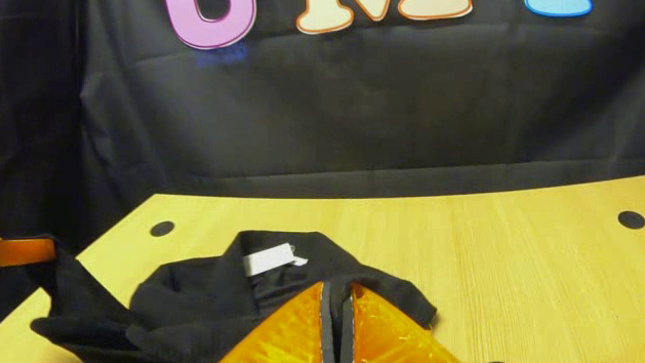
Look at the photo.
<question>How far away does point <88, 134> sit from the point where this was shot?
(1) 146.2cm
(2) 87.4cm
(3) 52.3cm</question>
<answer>2</answer>
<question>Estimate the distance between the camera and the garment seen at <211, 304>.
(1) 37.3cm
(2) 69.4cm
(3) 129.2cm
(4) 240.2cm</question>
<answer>1</answer>
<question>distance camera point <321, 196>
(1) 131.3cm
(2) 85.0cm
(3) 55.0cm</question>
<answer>2</answer>
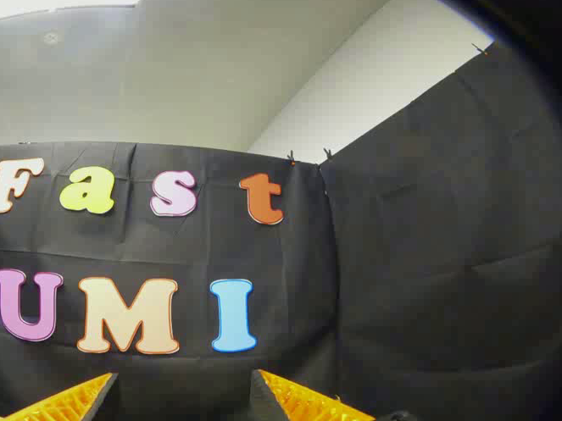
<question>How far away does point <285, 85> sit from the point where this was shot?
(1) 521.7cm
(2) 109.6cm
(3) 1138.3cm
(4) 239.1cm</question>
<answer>4</answer>
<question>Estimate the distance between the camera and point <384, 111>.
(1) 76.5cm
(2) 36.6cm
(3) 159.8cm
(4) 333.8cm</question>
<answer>3</answer>
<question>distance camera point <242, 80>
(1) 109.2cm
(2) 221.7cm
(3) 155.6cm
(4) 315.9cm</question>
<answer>2</answer>
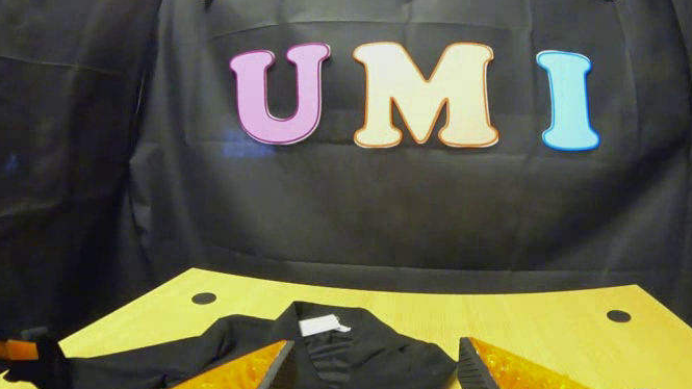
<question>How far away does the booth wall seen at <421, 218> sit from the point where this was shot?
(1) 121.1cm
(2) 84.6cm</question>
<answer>2</answer>
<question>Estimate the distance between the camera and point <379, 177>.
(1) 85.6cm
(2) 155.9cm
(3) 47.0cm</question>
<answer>1</answer>
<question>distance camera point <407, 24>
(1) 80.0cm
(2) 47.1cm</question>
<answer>1</answer>
